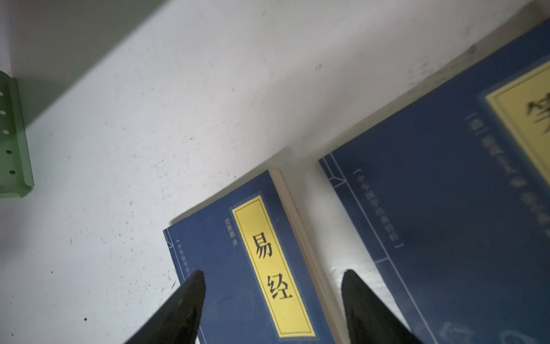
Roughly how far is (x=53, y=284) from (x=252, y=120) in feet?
1.254

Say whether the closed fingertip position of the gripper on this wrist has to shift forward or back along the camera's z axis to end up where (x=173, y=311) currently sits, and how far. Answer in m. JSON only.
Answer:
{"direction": "back", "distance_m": 0.027}

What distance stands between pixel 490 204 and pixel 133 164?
288 mm

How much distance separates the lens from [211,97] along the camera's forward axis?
0.171 meters

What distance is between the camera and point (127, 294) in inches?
8.73

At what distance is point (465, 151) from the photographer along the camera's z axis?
0.100m

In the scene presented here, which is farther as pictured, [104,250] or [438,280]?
[104,250]

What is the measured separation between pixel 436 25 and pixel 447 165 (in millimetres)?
77

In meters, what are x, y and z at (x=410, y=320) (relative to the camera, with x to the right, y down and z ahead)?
(0.082, 0.085, 0.115)

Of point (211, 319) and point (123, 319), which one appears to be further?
point (123, 319)

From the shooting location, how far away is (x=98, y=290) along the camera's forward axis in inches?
9.51

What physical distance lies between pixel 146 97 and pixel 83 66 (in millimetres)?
123

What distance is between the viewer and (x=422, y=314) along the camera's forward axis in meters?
0.112

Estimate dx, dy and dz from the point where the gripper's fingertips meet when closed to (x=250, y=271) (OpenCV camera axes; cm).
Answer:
(-1.7, 2.4, 5.6)

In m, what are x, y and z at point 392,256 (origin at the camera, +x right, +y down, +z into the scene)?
(0.072, 0.050, 0.117)

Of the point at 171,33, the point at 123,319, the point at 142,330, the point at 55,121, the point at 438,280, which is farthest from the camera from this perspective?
the point at 55,121

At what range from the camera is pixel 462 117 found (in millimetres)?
100

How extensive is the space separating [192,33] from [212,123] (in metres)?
0.082

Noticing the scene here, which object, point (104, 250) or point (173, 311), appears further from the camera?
point (104, 250)

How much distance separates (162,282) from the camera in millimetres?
201

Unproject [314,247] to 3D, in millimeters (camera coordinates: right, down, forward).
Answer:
(30, 55, 145)

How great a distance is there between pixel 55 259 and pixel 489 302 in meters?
0.464

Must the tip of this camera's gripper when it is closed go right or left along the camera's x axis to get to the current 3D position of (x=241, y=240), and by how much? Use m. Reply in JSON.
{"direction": "left", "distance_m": 0.025}

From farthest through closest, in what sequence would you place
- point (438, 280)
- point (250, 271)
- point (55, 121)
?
point (55, 121), point (250, 271), point (438, 280)

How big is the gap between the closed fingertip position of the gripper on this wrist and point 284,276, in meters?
0.047

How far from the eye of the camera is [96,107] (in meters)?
0.233

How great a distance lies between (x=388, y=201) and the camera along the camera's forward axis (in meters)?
0.116
